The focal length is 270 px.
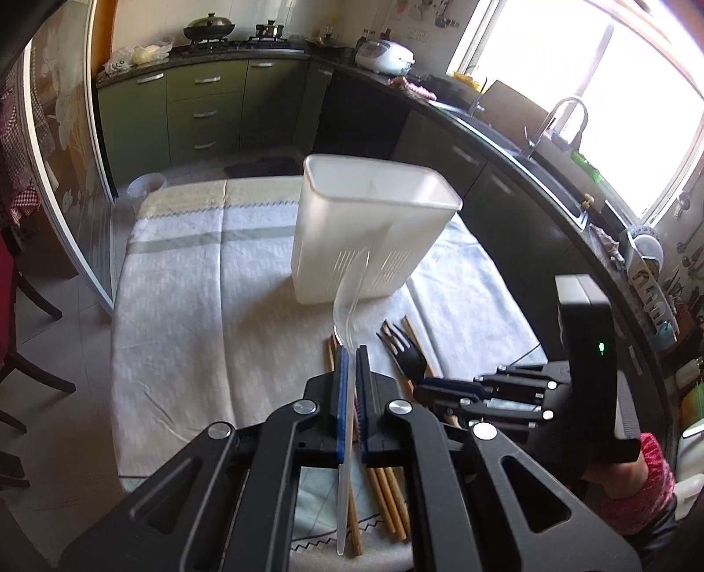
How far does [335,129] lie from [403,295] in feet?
4.332

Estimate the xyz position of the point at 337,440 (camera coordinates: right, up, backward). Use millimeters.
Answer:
(-4, -45, -72)

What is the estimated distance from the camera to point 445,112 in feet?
2.828

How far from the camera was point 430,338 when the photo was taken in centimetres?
33.0

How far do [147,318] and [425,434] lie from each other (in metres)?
0.303

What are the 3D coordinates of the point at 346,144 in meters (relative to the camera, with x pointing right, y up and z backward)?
(-0.016, 0.768, -1.301)

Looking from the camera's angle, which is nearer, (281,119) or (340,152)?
(340,152)

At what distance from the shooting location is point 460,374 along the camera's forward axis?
1.017ft

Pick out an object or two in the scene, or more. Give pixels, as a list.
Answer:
- clear plastic spoon [350, 295]

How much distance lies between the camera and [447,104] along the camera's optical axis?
3.721 feet

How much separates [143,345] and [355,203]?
0.258 meters

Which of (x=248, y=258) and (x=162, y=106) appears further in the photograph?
(x=162, y=106)

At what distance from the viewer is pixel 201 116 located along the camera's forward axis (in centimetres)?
115.4

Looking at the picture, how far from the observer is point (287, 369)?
26.1 cm

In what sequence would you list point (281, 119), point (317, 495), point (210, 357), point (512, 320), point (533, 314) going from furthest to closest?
point (281, 119), point (533, 314), point (512, 320), point (210, 357), point (317, 495)

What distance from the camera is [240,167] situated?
154.5 centimetres

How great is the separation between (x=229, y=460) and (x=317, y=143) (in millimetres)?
1739

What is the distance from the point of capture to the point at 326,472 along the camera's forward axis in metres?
0.211
